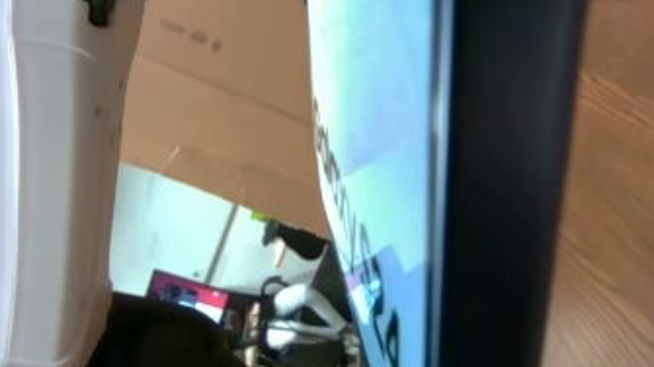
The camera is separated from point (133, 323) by 345 mm.
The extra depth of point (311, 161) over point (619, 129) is 306 mm.
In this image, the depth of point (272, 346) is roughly 3692 mm.
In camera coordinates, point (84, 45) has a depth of 242 mm.
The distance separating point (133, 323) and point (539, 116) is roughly 340 mm.
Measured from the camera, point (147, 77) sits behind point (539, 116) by 887 mm.
